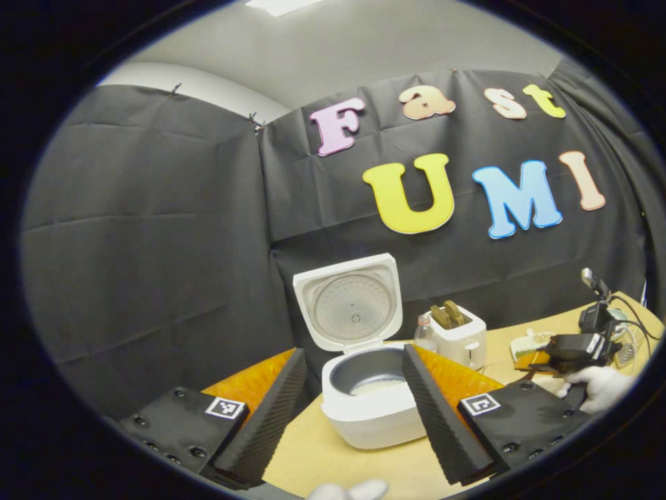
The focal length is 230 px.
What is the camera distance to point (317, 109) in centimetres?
101.1

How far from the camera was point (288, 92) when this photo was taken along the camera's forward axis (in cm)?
211.3

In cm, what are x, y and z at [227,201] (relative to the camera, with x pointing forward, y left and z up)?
(91.6, 49.0, 25.4)

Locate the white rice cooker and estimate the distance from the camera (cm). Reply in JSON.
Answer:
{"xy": [370, 410], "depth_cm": 27.4}

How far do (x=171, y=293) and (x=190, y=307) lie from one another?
0.093 metres

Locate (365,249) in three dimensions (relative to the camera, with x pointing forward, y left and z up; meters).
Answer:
(0.887, -0.133, 0.002)

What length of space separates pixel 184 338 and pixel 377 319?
2.169ft

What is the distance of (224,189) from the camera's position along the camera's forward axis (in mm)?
911

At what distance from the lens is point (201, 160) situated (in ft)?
2.652

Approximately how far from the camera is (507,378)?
319mm

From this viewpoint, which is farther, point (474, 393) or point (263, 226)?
point (263, 226)

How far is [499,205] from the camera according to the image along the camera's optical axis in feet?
2.122

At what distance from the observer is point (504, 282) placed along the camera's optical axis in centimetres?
66.0

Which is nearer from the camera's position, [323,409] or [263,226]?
[323,409]

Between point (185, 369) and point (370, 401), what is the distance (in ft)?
2.155

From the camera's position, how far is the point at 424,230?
2.559 ft

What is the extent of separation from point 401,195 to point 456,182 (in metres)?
0.231

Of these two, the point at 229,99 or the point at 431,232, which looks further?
the point at 229,99
